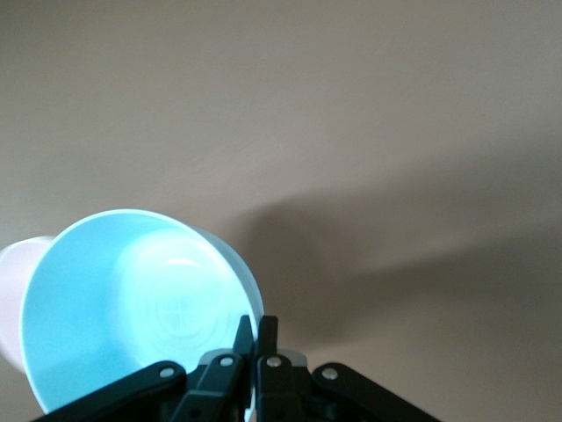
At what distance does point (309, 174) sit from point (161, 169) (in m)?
0.126

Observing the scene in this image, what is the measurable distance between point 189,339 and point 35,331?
76 mm

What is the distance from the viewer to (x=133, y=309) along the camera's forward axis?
0.200 metres

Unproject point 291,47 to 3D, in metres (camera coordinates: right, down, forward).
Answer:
(0.006, -0.123, 0.251)

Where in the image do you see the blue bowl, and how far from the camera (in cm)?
(133, 308), 20.0 cm

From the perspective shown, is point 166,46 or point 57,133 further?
point 57,133

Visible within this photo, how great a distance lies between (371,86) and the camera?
0.242m

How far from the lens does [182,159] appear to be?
0.924 ft

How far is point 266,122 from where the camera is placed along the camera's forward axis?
262mm

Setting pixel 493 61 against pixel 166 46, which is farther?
pixel 166 46

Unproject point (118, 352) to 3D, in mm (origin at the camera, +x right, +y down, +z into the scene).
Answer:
(-95, 81, 194)

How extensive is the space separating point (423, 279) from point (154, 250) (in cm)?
18.7

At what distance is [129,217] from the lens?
165 millimetres

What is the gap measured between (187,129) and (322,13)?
135 millimetres

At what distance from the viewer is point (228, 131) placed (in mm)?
270

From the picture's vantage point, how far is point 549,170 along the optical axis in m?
0.223

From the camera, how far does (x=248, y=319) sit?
0.496 ft

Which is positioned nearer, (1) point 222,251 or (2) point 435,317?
(1) point 222,251
